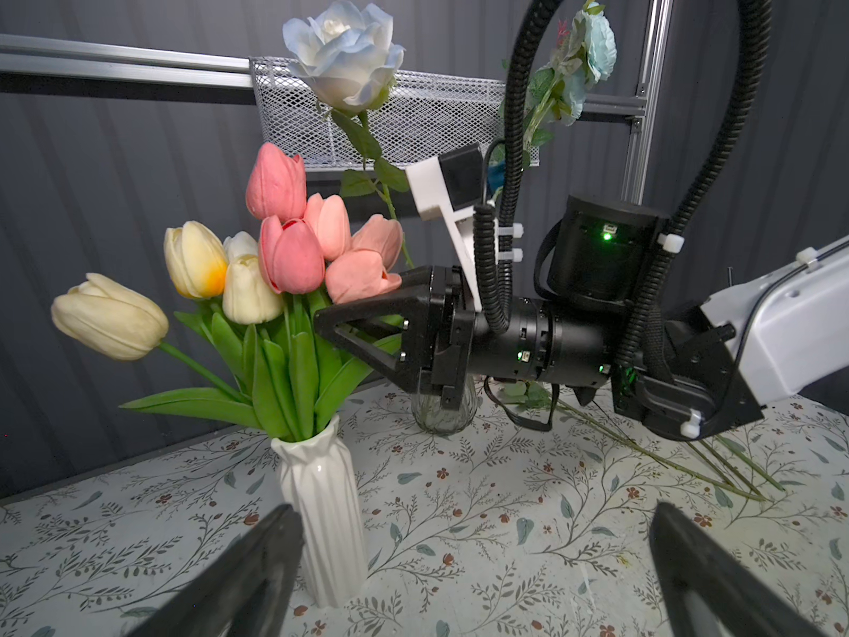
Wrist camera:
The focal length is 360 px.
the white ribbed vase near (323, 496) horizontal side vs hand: left
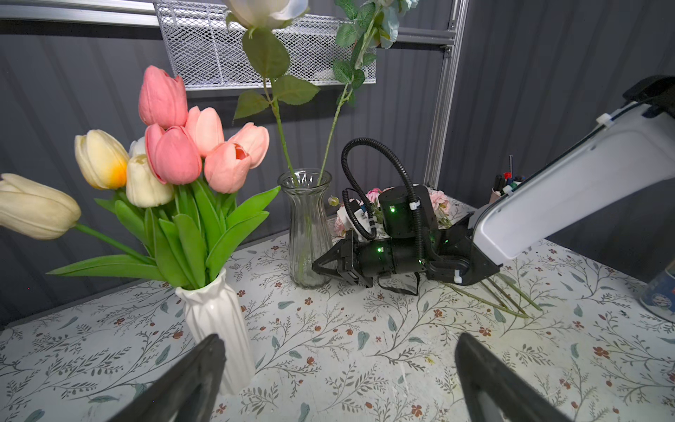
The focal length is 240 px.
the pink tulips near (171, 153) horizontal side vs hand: left
